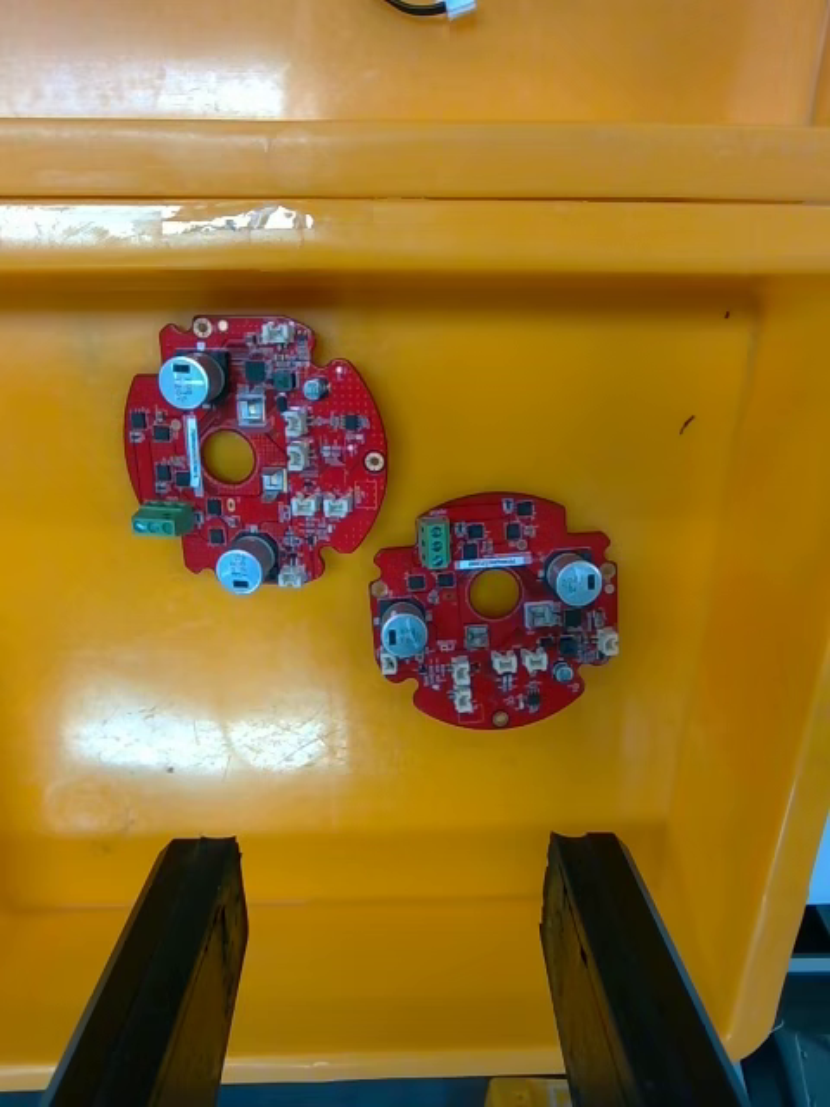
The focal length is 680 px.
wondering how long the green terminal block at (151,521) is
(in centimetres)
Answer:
~2.0 cm
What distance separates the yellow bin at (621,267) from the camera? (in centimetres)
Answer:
~15.9 cm
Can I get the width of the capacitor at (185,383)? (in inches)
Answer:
~0.8 in
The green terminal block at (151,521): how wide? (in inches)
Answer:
~0.5 in
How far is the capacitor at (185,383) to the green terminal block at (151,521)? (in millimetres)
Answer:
~49 mm
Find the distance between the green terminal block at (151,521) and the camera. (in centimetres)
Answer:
~22.6 cm
